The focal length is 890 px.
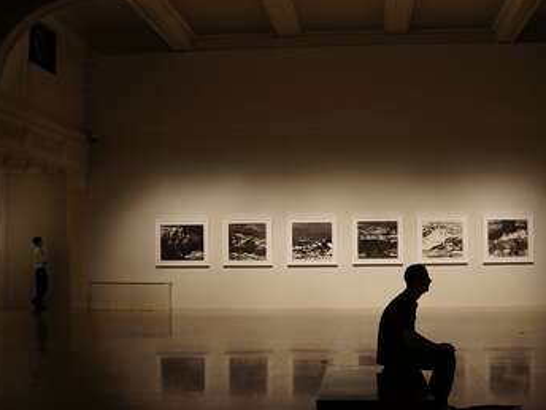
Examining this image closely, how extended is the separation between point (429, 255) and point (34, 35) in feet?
44.5

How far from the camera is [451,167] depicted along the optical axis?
93.0 feet

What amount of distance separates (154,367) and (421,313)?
12739 mm

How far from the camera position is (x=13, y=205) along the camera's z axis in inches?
1164

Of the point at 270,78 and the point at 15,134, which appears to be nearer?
the point at 15,134

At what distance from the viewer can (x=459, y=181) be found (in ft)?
92.8

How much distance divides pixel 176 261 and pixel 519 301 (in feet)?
36.1

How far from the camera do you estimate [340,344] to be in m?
16.6

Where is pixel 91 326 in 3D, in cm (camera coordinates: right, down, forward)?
(-428, 286, 2129)

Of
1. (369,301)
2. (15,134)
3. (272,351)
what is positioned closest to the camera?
(272,351)

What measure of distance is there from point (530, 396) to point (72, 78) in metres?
21.3

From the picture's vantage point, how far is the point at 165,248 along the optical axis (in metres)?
29.1

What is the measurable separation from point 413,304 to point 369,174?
20.1 m

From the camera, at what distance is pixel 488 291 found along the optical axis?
27.8m

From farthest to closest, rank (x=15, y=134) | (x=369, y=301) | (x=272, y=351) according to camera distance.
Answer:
1. (x=369, y=301)
2. (x=15, y=134)
3. (x=272, y=351)

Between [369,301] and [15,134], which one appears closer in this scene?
[15,134]

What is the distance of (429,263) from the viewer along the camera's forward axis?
28006 millimetres

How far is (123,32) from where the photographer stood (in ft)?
92.4

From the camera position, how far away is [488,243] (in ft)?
91.5

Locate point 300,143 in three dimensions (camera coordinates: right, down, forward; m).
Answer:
(0.91, -1.99, 28.87)

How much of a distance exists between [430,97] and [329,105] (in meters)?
3.31

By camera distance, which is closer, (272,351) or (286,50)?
(272,351)

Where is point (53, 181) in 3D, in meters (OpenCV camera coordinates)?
(-7.16, -0.75, 29.43)
